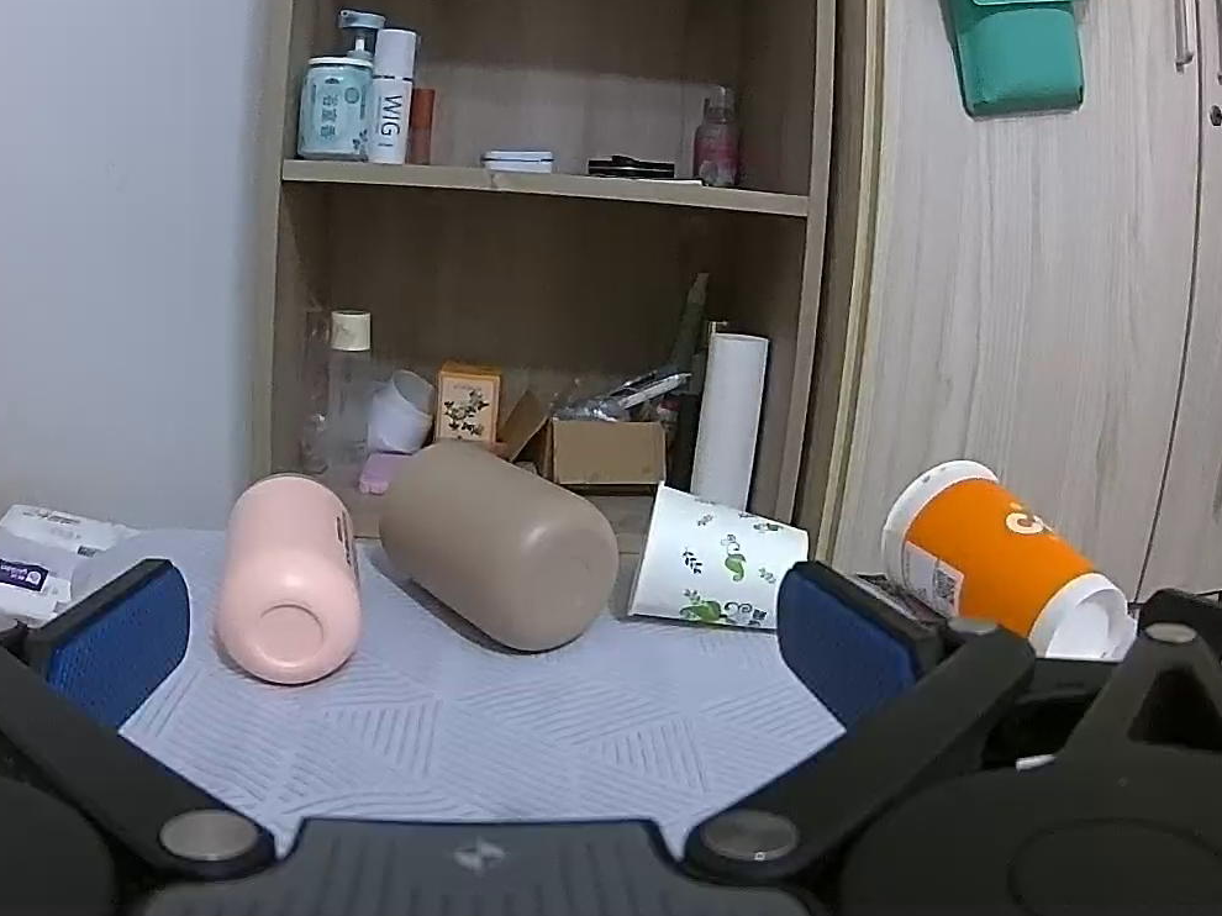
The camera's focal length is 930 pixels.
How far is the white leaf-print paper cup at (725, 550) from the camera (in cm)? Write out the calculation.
Physical span ≈ 5.6 cm
Endpoints: (707, 622), (736, 510)
Span in the image = sqrt((736 - 707)^2 + (622 - 510)^2) = 116 px
Depth = focal length * physical span / span in the image = 930 * 5.6 / 116 = 44.9 cm
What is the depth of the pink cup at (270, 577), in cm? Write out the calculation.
Physical span ≈ 5.3 cm
Endpoints: (223, 572), (357, 587)
Span in the image = sqrt((357 - 223)^2 + (587 - 572)^2) = 135 px
Depth = focal length * physical span / span in the image = 930 * 5.3 / 135 = 36.5 cm
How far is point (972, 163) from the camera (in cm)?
68.7
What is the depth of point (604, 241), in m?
1.04
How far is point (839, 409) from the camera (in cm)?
73.6
